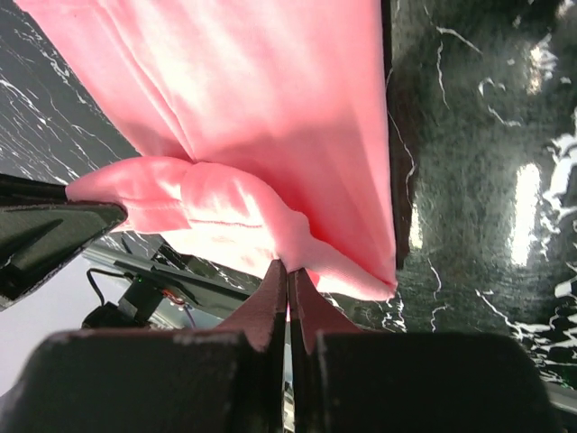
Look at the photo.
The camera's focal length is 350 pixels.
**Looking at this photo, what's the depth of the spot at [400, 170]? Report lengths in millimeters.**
175 millimeters.

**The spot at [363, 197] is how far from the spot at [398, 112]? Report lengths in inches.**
2 inches.

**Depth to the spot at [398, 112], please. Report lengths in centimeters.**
15 centimeters.

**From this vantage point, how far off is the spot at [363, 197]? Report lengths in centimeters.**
19 centimeters.

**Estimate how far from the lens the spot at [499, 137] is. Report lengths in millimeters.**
138 millimeters.

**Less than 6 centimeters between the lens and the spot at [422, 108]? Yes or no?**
No.

